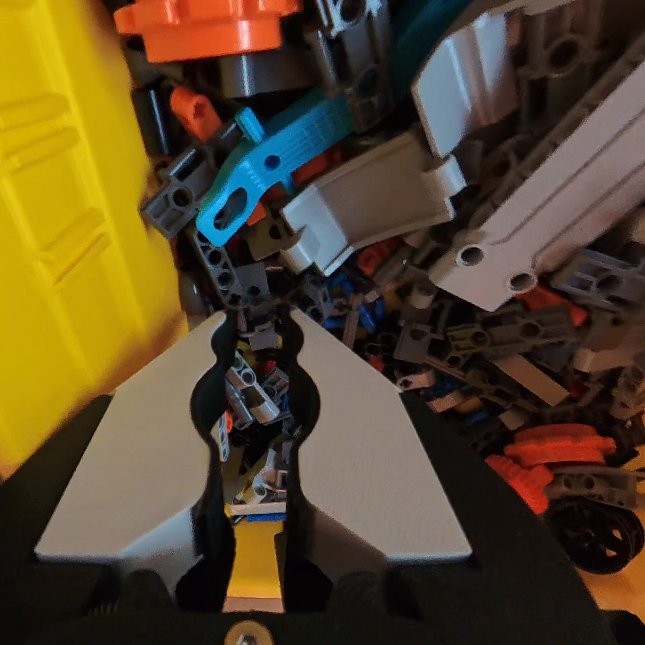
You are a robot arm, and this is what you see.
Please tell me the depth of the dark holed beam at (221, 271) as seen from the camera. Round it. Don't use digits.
Thirteen centimetres
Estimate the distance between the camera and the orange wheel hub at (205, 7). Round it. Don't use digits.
Eight centimetres
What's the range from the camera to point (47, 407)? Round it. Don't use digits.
Eight centimetres
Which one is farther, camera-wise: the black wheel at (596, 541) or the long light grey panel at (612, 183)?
The black wheel
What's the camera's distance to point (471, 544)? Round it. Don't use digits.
Seven centimetres
